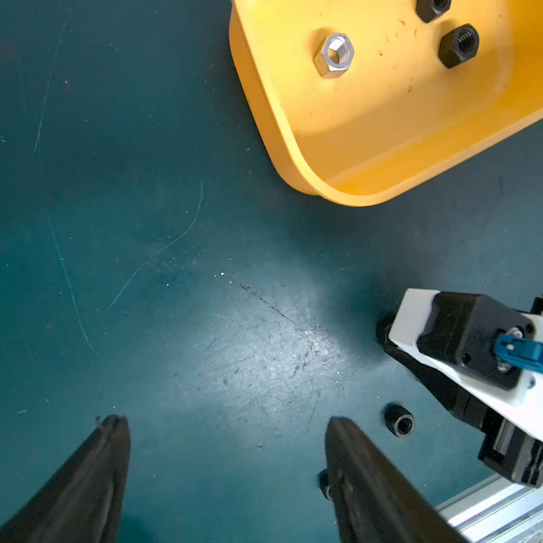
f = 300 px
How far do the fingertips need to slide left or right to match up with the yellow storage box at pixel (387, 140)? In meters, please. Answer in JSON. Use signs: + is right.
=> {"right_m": 0.126}
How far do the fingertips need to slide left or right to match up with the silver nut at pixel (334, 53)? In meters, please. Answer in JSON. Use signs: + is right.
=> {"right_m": 0.079}
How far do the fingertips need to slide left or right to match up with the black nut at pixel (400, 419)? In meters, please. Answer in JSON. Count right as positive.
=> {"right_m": 0.151}
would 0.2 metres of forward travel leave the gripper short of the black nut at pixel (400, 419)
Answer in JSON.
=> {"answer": false}
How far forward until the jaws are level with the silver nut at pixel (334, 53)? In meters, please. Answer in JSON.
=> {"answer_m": 0.203}
